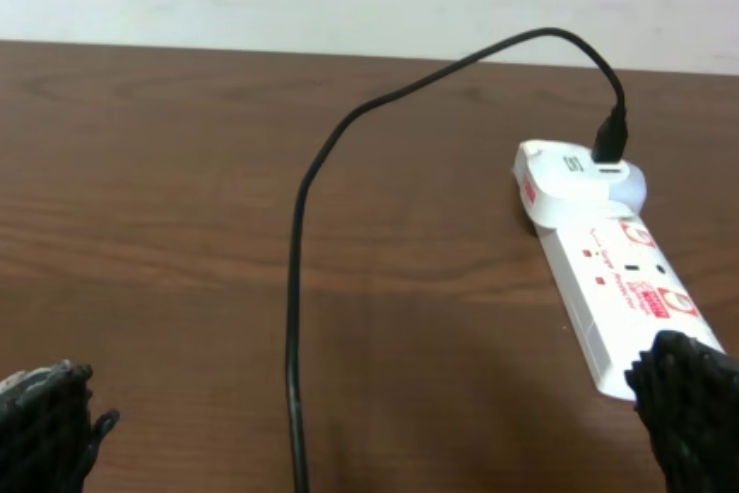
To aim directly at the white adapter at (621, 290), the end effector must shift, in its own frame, down.
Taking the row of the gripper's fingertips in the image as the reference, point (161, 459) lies below it.
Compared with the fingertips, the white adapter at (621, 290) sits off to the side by 14.1 cm right.
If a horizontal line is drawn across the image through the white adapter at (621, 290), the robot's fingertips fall below it.
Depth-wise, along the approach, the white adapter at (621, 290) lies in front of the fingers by 16.8 cm.
